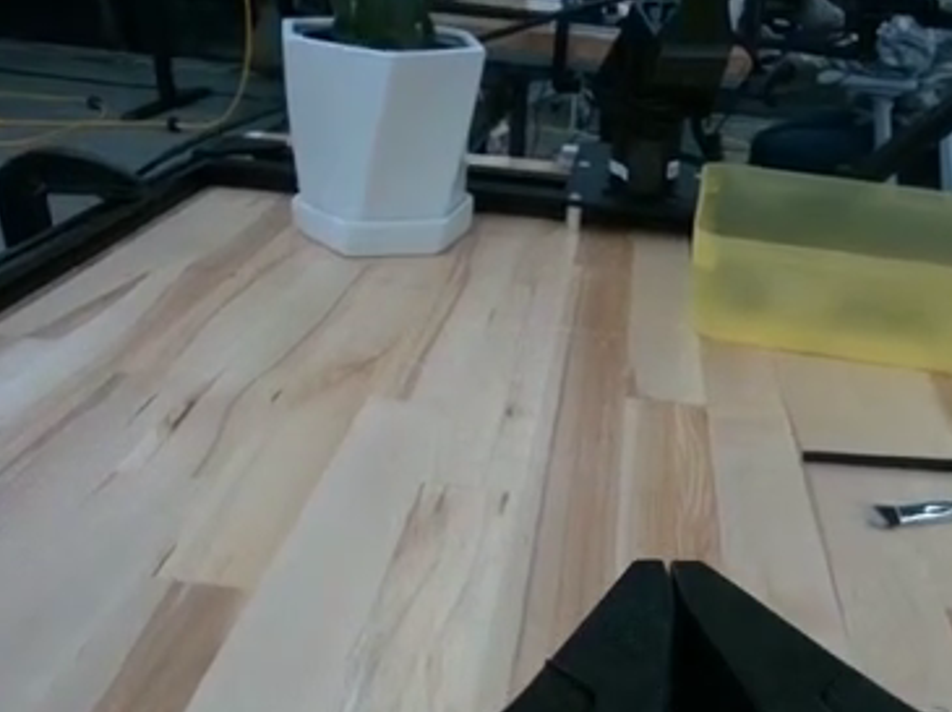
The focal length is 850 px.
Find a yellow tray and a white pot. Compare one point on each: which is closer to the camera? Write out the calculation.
Yellow tray: at (864, 272), depth ≈ 48.9 cm
White pot: at (376, 103), depth ≈ 53.9 cm
Depths: 48.9 < 53.9
Answer: yellow tray
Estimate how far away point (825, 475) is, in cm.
40.9
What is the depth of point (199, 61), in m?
4.636
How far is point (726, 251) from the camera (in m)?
0.494
